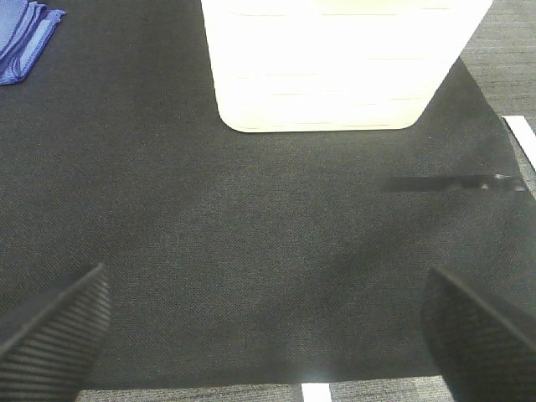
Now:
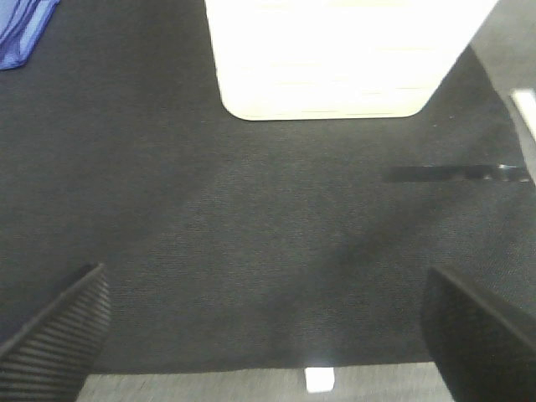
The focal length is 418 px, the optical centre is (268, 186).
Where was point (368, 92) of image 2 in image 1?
[362, 103]
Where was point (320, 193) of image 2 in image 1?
[317, 203]
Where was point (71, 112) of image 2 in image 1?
[68, 125]
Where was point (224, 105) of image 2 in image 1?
[221, 118]
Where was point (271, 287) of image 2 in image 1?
[268, 297]
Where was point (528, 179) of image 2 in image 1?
[525, 188]
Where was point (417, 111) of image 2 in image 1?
[412, 124]
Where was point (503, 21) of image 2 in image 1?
[494, 49]
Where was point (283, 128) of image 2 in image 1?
[279, 140]
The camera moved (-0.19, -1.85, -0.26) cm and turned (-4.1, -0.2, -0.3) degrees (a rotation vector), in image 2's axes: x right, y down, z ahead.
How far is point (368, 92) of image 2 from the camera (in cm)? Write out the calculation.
Match in image 1: (362, 103)
Lens distortion: small
Without the rotation = (362, 103) rotated by (4.1, 0.2, 0.3) degrees = (366, 72)
Shift in y = 72 - 92 = -20 px
Pixels from centre = 72 - 186 = -114 px
Depth = (focal length × move down - pixels from centre × move ahead) / shift = (418 × (-1.85) - (-114) × (-0.26)) / (-20) = (-773.3 - 29.64) / (-20) = -802.94 / (-20) = 40.1 cm
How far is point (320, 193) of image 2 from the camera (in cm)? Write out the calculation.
Match in image 1: (317, 203)
Lens distortion: small
Without the rotation = (317, 203) rotated by (4.1, 0.2, 0.3) degrees = (318, 173)
Shift in y = 173 - 193 = -20 px
Pixels from centre = 173 - 186 = -13 px
Depth = (focal length × move down - pixels from centre × move ahead) / shift = (418 × (-1.85) - (-13) × (-0.26)) / (-20) = (-773.3 - 3.38) / (-20) = -776.68 / (-20) = 38.8 cm
